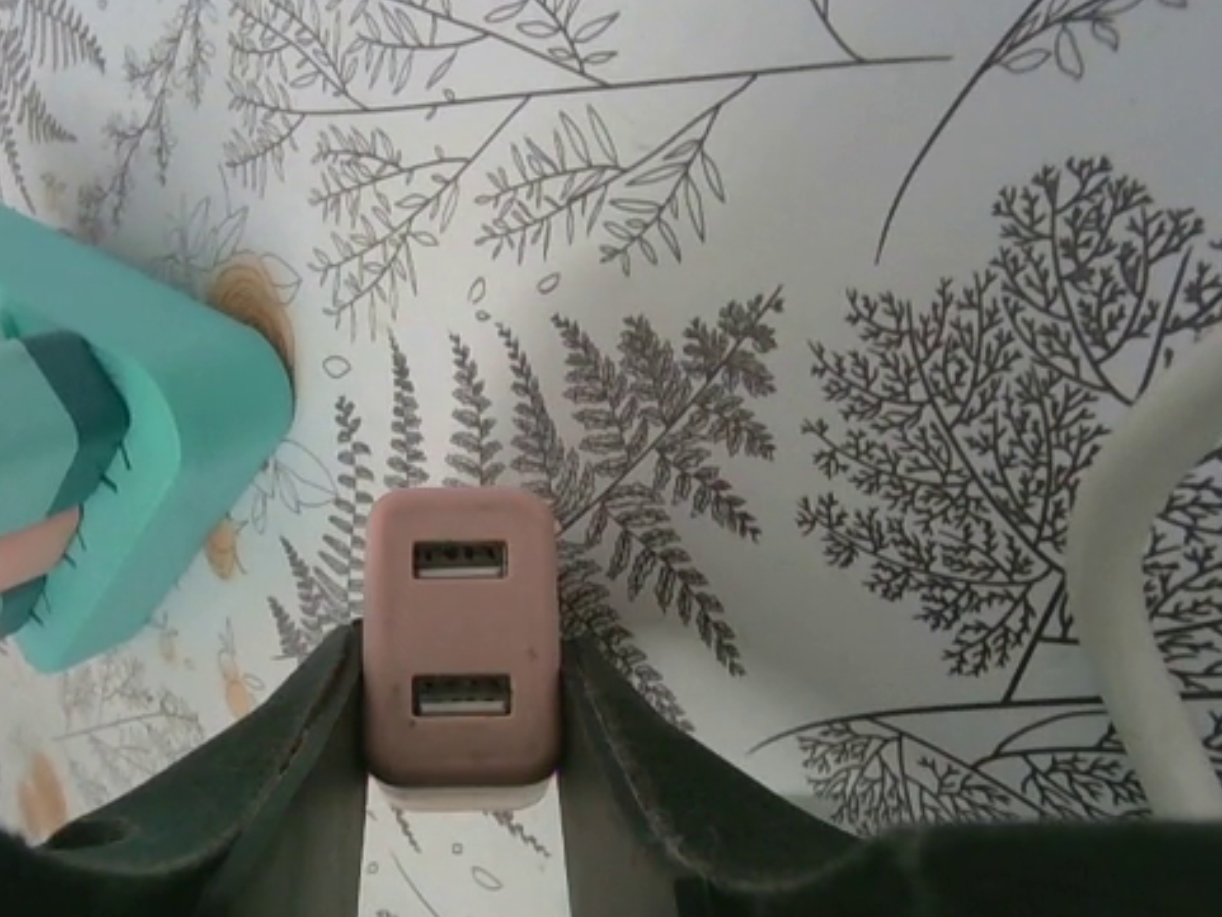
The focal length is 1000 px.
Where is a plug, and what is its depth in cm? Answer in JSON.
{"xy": [463, 638], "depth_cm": 13.0}
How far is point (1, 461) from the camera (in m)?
0.19
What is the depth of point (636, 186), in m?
0.14
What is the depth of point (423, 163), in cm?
17.5
